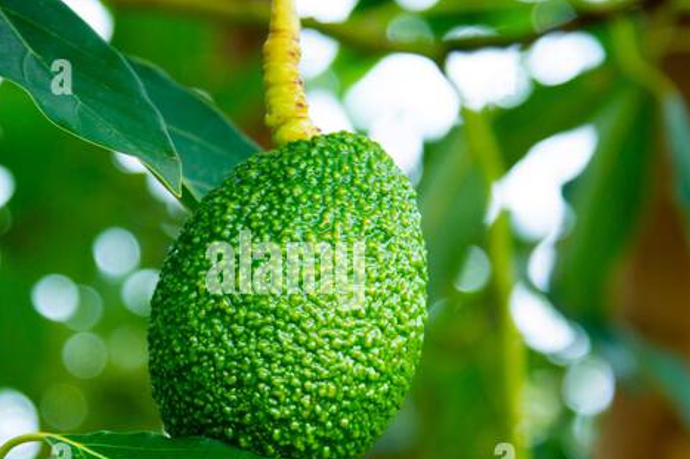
Prompt: What is the true 3D distance from point column 343, row 208 to the green avocado at column 293, row 303?
Response: About 3.5 cm

Prompt: Distance of the green avocado from the lens?
Response: About 68.6 cm

Prompt: 90 cm — is point column 343, row 208 closer than that to the camera?
Response: Yes

Prompt: What's the depth to point column 331, row 241?
Response: About 69.9 cm

